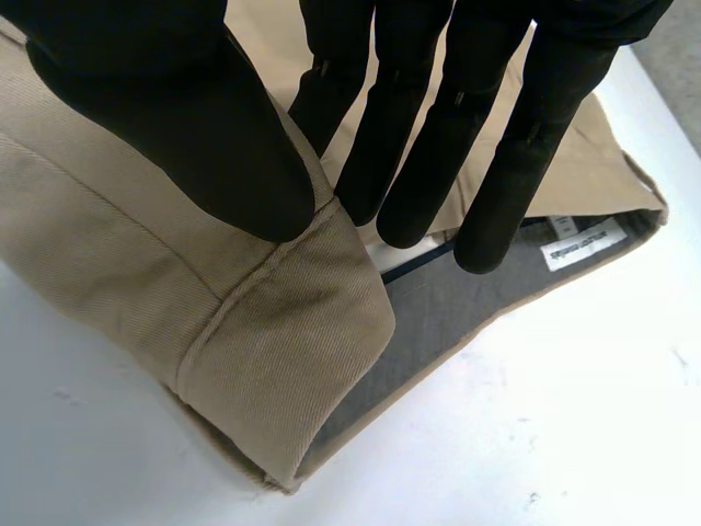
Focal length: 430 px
Input: Figure out whether the surface at (679, 117) or the surface at (480, 376) is nearer the camera.
Output: The surface at (480, 376) is closer to the camera.
Input: Figure out whether the surface at (682, 228) or the surface at (556, 305) is nearer the camera.
Output: The surface at (556, 305) is closer to the camera.
Input: Figure out whether the surface at (311, 475) or the surface at (645, 458) is nearer the camera.
Output: The surface at (311, 475) is closer to the camera.
Input: the camera and the surface at (375, 145) more than 0.06m apart? Reply YES or NO.
Output: YES
